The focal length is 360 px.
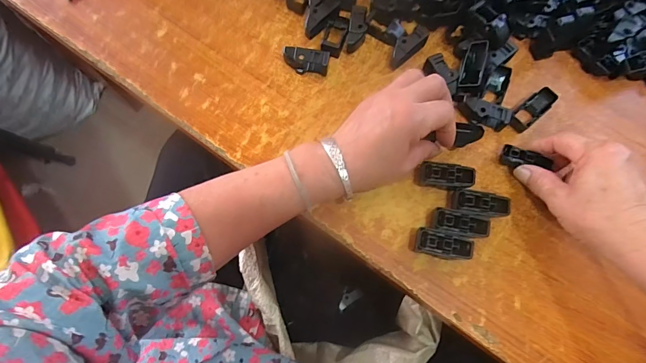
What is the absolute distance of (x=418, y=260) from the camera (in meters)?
0.341

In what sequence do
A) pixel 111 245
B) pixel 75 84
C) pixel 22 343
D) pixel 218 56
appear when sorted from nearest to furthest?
pixel 22 343
pixel 111 245
pixel 218 56
pixel 75 84

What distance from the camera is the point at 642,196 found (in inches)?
10.47

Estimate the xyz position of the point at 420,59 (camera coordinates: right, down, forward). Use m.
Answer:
(0.110, -0.137, 0.409)

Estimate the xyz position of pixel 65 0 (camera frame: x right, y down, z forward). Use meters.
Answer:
(-0.298, -0.209, 0.420)

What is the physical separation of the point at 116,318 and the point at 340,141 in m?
0.214

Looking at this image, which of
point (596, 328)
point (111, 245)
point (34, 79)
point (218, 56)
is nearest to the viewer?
point (111, 245)

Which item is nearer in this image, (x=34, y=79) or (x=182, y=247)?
(x=182, y=247)

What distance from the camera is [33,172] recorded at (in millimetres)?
958

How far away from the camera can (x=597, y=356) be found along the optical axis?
0.322m

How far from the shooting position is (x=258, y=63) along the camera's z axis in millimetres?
402

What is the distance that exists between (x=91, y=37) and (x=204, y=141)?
0.184 meters

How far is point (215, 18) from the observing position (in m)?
0.420

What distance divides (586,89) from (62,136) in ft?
3.770

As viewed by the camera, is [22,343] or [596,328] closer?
[22,343]

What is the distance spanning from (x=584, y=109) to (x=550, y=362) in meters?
0.260

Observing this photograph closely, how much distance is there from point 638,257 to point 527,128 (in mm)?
174

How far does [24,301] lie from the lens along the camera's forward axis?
0.205m

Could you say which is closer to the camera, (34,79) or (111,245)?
(111,245)

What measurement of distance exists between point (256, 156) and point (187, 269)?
0.452 ft

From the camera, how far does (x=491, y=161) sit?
373mm

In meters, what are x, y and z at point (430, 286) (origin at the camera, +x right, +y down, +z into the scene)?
(0.100, 0.096, 0.336)

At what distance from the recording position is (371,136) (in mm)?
308
